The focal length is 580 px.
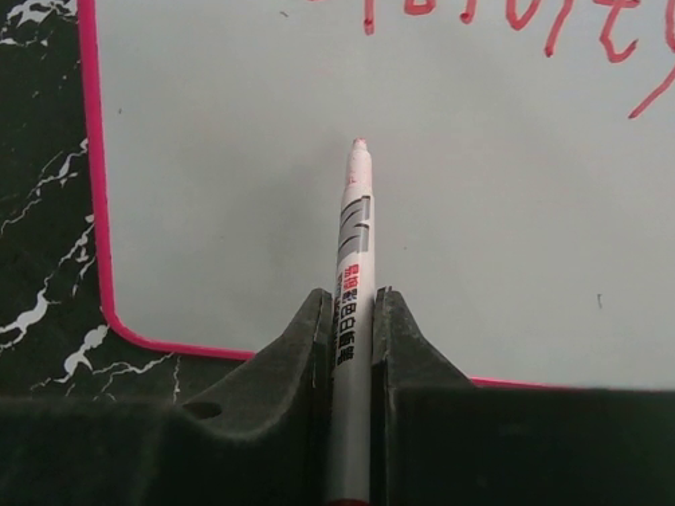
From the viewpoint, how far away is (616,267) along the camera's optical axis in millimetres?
266

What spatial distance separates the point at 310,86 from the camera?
0.711 ft

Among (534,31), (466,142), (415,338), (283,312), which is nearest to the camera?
(415,338)

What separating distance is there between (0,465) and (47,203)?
0.335 m

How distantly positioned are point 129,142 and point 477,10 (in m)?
0.140

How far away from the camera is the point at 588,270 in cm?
26.7

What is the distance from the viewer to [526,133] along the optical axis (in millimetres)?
226

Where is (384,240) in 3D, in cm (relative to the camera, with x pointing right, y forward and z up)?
(2.1, 25.9, 0.5)

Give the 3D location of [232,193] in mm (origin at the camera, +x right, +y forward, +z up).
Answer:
(-43, 246, 25)

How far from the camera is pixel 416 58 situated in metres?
0.209

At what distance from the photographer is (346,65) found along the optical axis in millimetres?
211

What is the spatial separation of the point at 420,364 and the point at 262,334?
208 mm

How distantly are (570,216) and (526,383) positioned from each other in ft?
0.356

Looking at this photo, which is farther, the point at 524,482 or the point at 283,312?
the point at 283,312

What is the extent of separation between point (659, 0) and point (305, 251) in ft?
0.559

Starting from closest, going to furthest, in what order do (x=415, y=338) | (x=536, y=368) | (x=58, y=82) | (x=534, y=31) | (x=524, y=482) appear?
1. (x=524, y=482)
2. (x=415, y=338)
3. (x=534, y=31)
4. (x=536, y=368)
5. (x=58, y=82)

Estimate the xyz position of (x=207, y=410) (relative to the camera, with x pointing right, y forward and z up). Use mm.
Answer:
(-16, 75, -20)

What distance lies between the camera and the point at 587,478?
0.031m

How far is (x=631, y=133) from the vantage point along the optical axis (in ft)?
0.736

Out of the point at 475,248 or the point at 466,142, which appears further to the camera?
the point at 475,248

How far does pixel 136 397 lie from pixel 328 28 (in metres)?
0.219

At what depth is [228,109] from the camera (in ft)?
0.732
